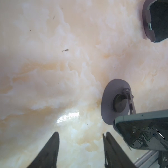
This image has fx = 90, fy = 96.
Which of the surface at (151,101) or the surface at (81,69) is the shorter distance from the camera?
The surface at (81,69).
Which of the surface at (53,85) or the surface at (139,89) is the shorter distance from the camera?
The surface at (53,85).
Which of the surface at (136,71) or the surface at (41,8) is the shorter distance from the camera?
The surface at (41,8).
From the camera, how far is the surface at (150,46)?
Approx. 22.9 cm.
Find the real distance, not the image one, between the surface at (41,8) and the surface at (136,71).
Approx. 20.1 cm.
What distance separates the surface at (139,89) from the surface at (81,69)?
Approx. 16.0 cm.
